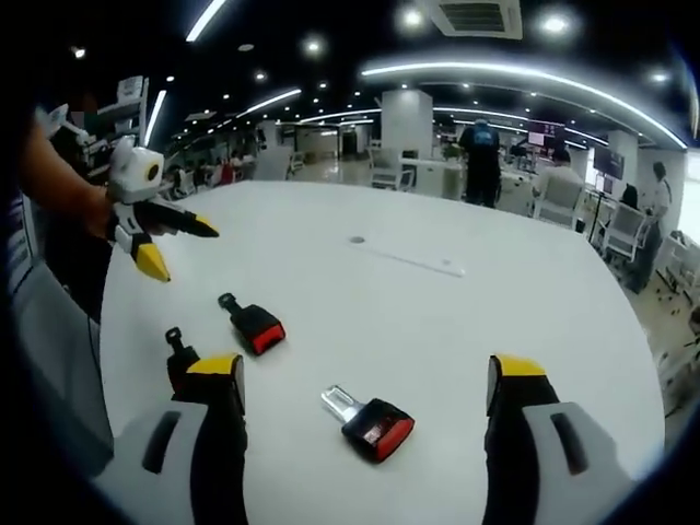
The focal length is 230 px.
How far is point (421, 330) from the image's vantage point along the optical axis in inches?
11.65

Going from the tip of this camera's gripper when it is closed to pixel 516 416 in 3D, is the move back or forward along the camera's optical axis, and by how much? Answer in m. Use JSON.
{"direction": "back", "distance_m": 0.076}

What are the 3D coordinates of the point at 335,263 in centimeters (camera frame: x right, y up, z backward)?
(-4.2, -0.7, -47.5)

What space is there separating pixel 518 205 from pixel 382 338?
289.9 cm

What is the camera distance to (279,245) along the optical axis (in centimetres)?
56.2

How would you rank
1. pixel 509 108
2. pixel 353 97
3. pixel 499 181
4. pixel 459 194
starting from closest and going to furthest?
1. pixel 499 181
2. pixel 459 194
3. pixel 509 108
4. pixel 353 97

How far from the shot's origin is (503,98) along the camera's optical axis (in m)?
3.330

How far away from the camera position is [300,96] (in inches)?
179.49

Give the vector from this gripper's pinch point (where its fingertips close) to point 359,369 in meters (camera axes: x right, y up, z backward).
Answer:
(0.000, -0.065, -0.120)

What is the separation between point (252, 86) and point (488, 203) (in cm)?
529.7

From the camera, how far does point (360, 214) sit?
78.3cm

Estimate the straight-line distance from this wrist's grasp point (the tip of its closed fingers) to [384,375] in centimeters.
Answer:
13.3

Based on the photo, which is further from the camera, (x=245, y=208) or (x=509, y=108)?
(x=509, y=108)

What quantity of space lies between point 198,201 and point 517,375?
1.767m

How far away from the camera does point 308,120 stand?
212.87 inches

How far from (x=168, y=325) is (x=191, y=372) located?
33.4cm

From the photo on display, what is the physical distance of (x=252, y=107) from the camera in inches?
179.44

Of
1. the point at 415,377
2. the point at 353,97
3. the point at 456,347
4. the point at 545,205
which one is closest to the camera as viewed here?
the point at 415,377

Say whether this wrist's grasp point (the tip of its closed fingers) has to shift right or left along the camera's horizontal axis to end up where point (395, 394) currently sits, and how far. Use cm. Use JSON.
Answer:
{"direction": "right", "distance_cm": 3.8}

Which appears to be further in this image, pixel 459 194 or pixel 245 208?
pixel 459 194

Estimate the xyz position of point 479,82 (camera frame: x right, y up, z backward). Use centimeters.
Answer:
(248.1, 354.9, -309.5)

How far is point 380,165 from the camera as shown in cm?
279.9

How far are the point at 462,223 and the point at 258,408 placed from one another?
0.725 metres

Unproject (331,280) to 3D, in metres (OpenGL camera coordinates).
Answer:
(-0.043, -0.038, -0.416)

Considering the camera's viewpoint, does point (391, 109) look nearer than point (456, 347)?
No

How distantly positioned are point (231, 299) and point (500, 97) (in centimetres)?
578.5

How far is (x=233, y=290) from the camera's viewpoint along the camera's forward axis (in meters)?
0.389
